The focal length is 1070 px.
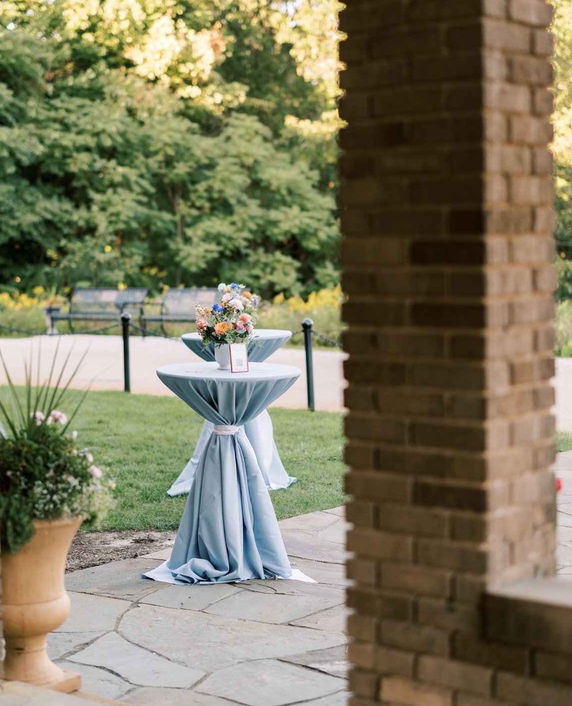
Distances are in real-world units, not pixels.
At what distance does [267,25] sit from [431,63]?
25.2m

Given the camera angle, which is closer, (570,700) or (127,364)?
(570,700)

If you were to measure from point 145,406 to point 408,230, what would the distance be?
407 inches

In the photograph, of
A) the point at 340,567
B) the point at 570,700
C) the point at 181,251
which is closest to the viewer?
the point at 570,700

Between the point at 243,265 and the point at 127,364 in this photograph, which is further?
the point at 243,265

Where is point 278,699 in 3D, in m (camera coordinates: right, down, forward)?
(-0.03, 1.46, 4.53)

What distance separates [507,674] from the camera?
263 cm

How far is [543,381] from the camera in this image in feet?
9.21

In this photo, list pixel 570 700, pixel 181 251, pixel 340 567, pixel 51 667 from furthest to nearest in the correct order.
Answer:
pixel 181 251 → pixel 340 567 → pixel 51 667 → pixel 570 700

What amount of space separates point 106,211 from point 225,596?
62.9 feet

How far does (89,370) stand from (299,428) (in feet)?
17.2

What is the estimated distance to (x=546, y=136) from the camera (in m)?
2.78

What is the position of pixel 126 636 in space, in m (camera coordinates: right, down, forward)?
(-0.79, 1.41, 5.34)

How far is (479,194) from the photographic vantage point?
258 cm

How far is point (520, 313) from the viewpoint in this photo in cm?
272

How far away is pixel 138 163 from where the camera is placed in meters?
24.7

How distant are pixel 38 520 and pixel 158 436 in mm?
6941

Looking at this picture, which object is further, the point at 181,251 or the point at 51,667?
the point at 181,251

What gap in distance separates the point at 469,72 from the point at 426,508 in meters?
1.09

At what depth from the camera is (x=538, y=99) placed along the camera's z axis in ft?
8.98

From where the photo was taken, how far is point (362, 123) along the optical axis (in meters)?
2.82

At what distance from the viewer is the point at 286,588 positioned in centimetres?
614

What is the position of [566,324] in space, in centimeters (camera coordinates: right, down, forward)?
(452, -47, 1728)
